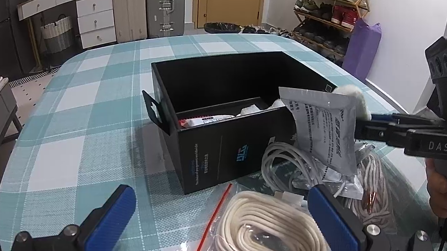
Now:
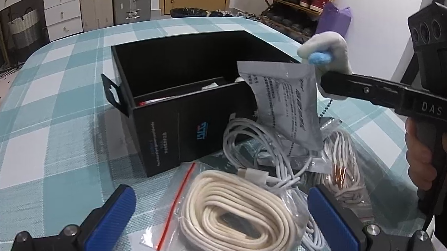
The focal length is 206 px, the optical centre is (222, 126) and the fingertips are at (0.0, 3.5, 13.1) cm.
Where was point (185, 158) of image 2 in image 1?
[223, 178]
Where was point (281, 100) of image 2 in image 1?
[320, 126]
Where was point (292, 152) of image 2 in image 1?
[326, 176]
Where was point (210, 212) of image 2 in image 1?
[245, 231]
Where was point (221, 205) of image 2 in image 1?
[256, 224]
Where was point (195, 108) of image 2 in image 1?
[237, 131]
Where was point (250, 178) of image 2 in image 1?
[286, 200]
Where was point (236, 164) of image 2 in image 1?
[273, 187]
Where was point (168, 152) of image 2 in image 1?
[208, 172]
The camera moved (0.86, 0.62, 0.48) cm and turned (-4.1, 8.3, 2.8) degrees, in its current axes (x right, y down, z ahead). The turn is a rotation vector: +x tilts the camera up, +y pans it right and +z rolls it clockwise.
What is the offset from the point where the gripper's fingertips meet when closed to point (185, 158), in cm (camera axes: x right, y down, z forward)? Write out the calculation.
Same point in image 1: (223, 178)
Lens distortion: too large to triangulate
Estimated depth ≈ 17.3 cm
Right of the camera = (x − centre x) × depth ÷ focal length = (185 − 222) × 17.3 ÷ 206 = -3.1 cm
Down from the camera = (y − centre y) × depth ÷ focal length = (158 − 126) × 17.3 ÷ 206 = 2.7 cm
Offset = (right, down, depth) − fingertips = (-3.1, 2.7, 17.3) − (0.0, 3.5, 13.1) = (-3.1, -0.8, 4.2) cm
Between the fingers? no
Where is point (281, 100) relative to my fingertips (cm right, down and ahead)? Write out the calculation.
Same point in image 1: (320, 126)
Lens distortion: small
Corrected for the turn = (320, 126) rotated by (4.1, -8.3, -2.8) degrees = (285, 108)
Shift in y = 108 − 100 = 8 px, too small to triangulate
Estimated depth ≈ 14.7 cm
Right of the camera ≈ 4.4 cm
Down from the camera ≈ -1.9 cm
Offset = (right, down, depth) − fingertips = (4.4, -1.9, 14.7) − (0.0, 3.5, 13.1) = (4.4, -5.4, 1.6) cm
Between the fingers? no
